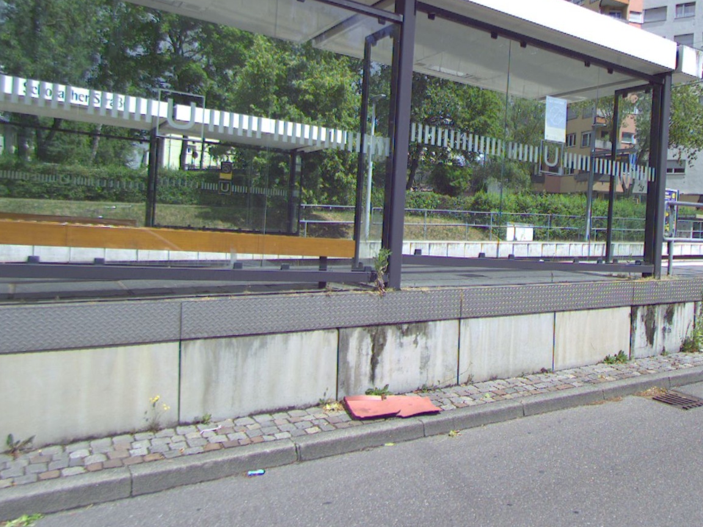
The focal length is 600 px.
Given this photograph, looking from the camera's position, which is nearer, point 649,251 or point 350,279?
point 350,279

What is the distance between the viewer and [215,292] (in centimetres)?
425

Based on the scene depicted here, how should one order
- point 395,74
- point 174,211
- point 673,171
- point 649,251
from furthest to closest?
point 673,171 > point 174,211 > point 649,251 > point 395,74

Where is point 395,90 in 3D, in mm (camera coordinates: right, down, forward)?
(367, -1385, 4934)

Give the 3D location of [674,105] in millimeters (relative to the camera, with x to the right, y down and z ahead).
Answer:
(23535, -11024, 41786)

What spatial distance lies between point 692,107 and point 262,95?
35287 mm

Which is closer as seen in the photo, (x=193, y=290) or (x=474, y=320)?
(x=193, y=290)

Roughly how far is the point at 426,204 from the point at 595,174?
90.3ft

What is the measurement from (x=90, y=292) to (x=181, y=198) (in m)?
25.1

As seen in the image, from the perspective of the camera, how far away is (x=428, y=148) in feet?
116

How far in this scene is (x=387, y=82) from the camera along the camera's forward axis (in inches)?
196

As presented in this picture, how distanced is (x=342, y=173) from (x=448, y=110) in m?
12.7

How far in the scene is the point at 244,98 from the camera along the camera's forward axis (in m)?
23.9

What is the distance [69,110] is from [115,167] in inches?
550

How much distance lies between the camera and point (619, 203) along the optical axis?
37623 millimetres

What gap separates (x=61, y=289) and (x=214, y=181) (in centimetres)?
2532

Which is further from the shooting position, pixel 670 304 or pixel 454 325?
pixel 670 304

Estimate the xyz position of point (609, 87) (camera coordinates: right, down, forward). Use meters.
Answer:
(3.46, -2.27, 7.74)

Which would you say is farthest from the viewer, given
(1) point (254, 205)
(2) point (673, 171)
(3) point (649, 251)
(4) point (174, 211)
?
(2) point (673, 171)

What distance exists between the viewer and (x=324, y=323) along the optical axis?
469cm

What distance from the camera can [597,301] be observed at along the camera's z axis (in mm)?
6208

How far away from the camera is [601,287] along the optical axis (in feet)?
20.4

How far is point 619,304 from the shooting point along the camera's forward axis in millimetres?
6381
